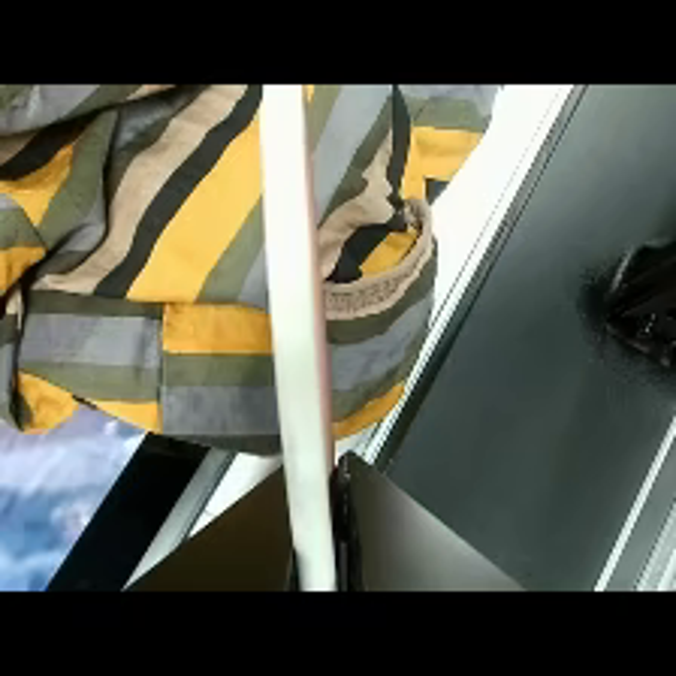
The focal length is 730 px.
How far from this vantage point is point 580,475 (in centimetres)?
39.2

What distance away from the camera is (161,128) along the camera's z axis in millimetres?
356

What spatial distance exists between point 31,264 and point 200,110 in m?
0.113

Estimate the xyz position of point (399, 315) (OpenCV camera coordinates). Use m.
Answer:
(0.041, -0.017, 0.357)

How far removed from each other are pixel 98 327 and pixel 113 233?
0.044 meters

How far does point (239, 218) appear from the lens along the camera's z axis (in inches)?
13.37

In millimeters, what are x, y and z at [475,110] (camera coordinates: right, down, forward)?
(88, -133, 401)

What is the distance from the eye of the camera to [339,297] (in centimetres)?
33.8

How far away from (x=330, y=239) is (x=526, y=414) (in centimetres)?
14.5

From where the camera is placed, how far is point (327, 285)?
0.336m

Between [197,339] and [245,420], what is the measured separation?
4.7cm

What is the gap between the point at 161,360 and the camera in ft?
1.093

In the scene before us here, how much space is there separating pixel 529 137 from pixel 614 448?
19.7 centimetres

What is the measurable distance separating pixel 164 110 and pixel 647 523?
333mm

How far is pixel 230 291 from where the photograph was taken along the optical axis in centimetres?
33.3

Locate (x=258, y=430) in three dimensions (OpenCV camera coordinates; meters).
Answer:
(-0.029, 0.039, 0.355)

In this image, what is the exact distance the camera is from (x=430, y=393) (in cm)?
38.7

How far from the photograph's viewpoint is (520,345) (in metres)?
0.401
